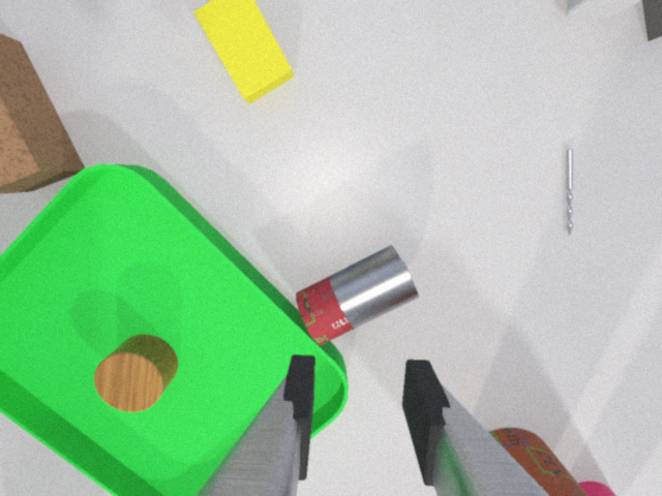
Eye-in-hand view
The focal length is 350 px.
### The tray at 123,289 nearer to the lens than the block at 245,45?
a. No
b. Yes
a.

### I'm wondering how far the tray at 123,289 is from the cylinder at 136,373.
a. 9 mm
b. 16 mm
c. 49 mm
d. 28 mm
c.

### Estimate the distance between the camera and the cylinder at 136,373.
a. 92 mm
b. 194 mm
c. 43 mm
b.

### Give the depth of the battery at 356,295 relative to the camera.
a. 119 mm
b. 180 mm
b.

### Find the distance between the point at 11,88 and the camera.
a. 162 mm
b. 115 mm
a.

